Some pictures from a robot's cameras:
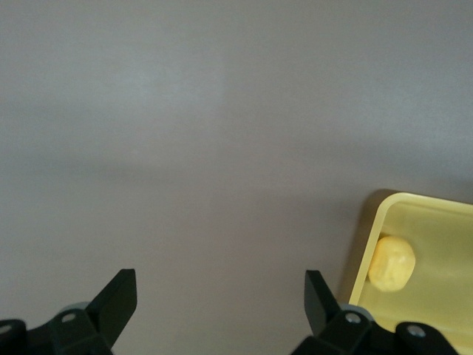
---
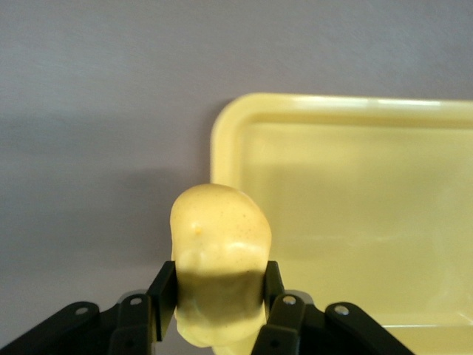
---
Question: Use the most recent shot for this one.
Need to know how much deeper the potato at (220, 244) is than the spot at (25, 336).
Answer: 0.033 m.

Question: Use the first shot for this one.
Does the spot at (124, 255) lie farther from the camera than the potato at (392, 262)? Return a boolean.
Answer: True

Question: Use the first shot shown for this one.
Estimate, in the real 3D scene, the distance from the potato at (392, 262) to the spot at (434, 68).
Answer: 0.296 m.

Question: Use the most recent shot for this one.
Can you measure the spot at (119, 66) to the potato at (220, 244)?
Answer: 0.171 m.

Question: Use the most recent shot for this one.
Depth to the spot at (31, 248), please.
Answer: 0.262 m.

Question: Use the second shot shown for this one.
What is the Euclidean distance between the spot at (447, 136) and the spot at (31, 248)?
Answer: 0.387 m.

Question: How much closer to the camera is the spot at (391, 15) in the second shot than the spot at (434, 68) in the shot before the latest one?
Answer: 0.196 m.

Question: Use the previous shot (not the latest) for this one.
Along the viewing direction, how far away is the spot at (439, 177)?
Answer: 0.446 m.

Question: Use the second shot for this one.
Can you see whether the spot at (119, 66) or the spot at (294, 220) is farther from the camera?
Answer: The spot at (294, 220).

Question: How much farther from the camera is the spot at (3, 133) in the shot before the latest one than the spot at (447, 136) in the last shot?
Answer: 0.255 m.

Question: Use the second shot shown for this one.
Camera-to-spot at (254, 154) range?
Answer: 0.242 m.

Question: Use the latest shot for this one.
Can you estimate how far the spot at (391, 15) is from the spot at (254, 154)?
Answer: 0.149 m.

